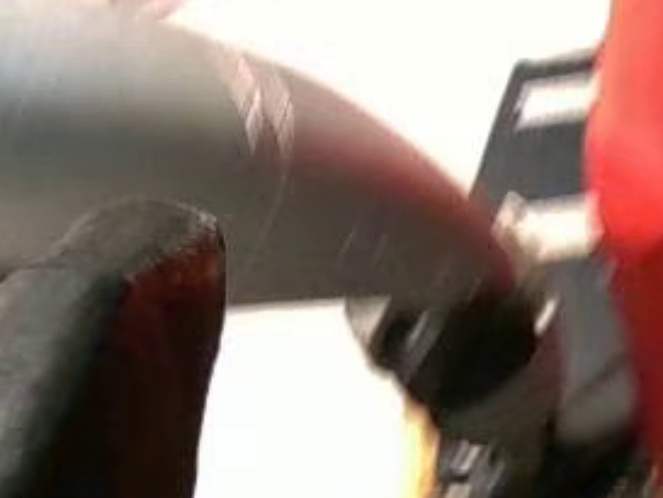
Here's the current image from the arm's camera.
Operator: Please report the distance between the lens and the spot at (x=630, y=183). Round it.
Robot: About 34 centimetres.
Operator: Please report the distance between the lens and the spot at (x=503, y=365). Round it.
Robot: About 47 centimetres.
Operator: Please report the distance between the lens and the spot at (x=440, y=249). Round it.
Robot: About 37 centimetres.
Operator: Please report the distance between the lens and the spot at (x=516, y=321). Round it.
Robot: About 45 centimetres.
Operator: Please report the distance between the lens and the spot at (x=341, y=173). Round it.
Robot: About 31 centimetres.
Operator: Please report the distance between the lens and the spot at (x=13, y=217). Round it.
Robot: About 25 centimetres.
